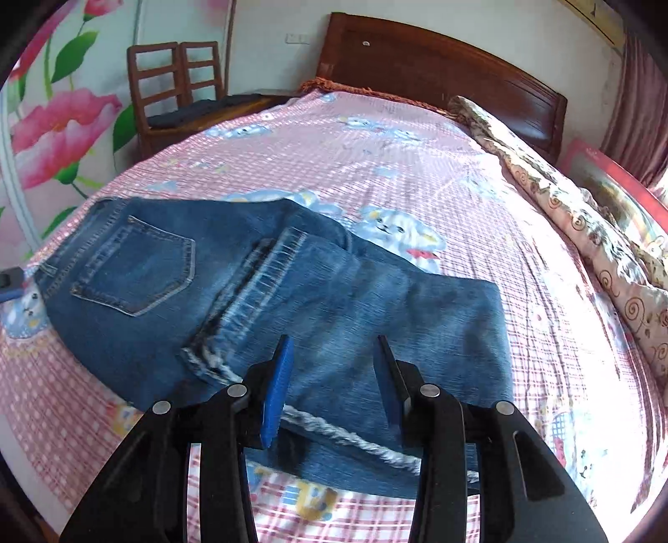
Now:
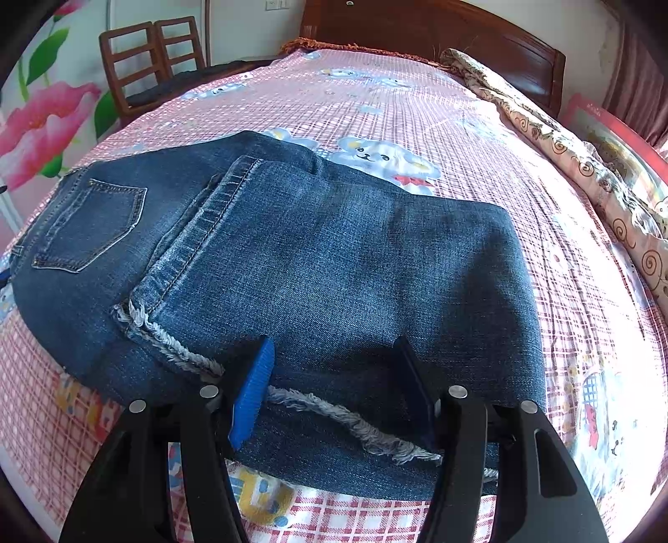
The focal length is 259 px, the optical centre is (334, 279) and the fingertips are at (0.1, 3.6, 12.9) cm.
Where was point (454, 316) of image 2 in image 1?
[454, 363]
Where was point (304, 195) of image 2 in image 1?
[341, 270]
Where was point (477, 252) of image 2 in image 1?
[473, 319]
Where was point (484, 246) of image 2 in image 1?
[478, 315]
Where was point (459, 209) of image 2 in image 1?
[460, 286]
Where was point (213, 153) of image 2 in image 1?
[256, 217]
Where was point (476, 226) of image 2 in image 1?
[473, 299]
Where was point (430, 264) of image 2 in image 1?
[437, 325]
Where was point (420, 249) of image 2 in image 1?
[430, 315]
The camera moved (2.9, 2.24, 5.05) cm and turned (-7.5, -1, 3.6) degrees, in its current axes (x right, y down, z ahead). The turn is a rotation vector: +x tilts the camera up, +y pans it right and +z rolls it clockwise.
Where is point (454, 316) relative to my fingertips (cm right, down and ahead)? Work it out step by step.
Match in image 1: (454, 363)
Lens distortion: too large to triangulate
Depth: about 12.1 cm
Right of the camera: about 6.1 cm
Down from the camera: about 1.9 cm
Offset = (right, down, depth) - fingertips = (6.1, 1.9, 12.1) - (0.1, 3.6, 12.9) = (6.0, -1.7, -0.8) cm
Would the fingertips close on that exact spot? no
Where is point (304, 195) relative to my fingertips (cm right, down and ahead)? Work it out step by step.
Match in image 1: (341, 270)
Lens distortion: too large to triangulate
Depth: about 16.8 cm
Right of the camera: about -2.0 cm
Down from the camera: about -5.7 cm
Offset = (right, down, depth) - fingertips = (-2.0, -5.7, 16.8) - (0.1, 3.6, 12.9) = (-2.1, -9.3, 3.9) cm
Would the fingertips close on that exact spot? no
